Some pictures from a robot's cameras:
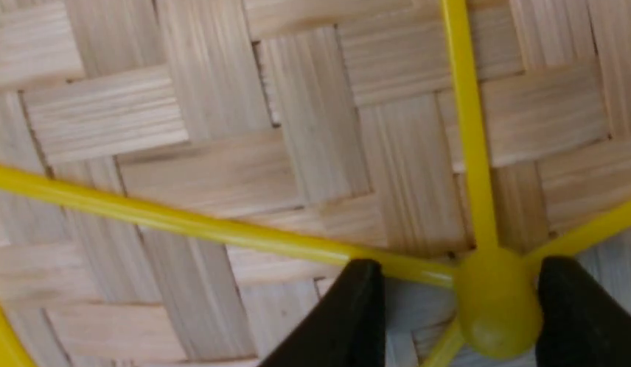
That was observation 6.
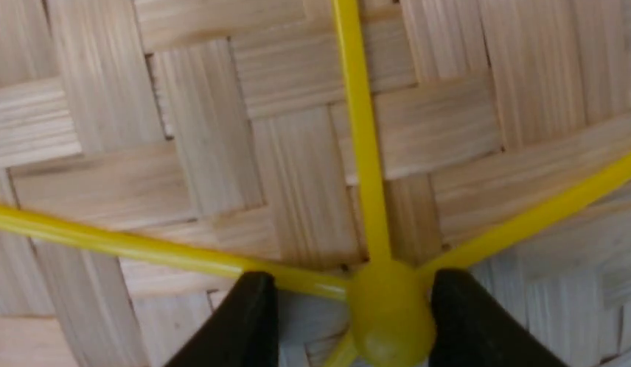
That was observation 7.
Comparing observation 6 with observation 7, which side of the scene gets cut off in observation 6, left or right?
Right
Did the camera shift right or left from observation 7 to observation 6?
Left
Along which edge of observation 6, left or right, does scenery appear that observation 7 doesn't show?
Left
